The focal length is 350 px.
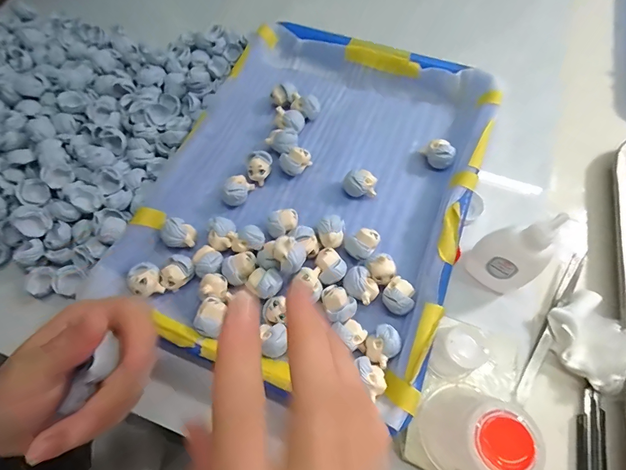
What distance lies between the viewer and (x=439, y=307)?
0.246 metres

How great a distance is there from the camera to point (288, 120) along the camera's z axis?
1.074 ft

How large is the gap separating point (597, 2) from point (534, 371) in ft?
1.382

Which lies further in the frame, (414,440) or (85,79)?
(85,79)

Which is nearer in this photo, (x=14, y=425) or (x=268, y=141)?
(x=14, y=425)

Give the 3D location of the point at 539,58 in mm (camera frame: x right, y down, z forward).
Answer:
(256, -199, 394)

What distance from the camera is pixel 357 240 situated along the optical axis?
0.278 meters

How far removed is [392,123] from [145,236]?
9.91 inches

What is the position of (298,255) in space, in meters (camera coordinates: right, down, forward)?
(-0.011, 0.015, 0.261)

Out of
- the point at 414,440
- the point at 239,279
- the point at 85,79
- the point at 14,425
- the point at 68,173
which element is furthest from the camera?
the point at 85,79

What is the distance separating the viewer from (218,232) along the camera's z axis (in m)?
0.285

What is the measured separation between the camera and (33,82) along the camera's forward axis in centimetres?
33.5

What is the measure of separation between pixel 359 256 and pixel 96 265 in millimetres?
207

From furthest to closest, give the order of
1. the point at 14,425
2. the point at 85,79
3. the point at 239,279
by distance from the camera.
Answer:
the point at 85,79
the point at 239,279
the point at 14,425

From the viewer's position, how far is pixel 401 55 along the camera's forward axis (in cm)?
35.2

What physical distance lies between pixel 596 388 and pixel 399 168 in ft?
0.720

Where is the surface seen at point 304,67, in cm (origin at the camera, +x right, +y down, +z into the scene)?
(-0.9, -18.2, 37.8)

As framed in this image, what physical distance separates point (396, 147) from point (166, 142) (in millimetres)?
218

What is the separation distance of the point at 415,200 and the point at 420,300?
97 millimetres

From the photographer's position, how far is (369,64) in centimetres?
35.9

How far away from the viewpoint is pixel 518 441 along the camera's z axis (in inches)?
7.05

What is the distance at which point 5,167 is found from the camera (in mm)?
310

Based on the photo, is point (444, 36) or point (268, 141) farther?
point (444, 36)
